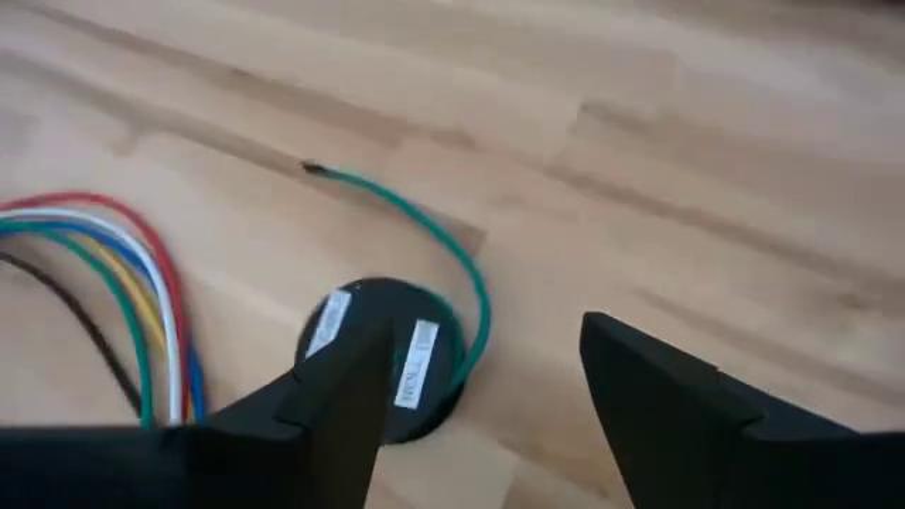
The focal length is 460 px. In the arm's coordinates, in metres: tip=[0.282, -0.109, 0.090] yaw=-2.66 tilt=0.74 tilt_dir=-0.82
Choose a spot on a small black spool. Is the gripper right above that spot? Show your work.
Small black spool: at (375, 301)
Where the gripper would land: (530, 367)
Gap right in the image ≈ -0.060 m
Gap up in the image ≈ 0.025 m
Image right, in the arm's axes = (cos(yaw), sin(yaw)) = (cos(-2.66), sin(-2.66)) = (-0.886, -0.463)
Image up, in the arm's axes = (-sin(yaw), cos(yaw)) = (0.463, -0.886)
Move = gap right × image right + gap up × image up = -0.060 × (-0.886, -0.463) + 0.025 × (0.463, -0.886) = (0.065, 0.006) m
Goal = tip + move = (0.282, -0.109) + (0.065, 0.006) = (0.347, -0.103) m
Distance to move = √(0.065² + 0.006²) = 0.065 m
Lined up (within 0.02 m)? 0.065 ≥ 0.02, so no
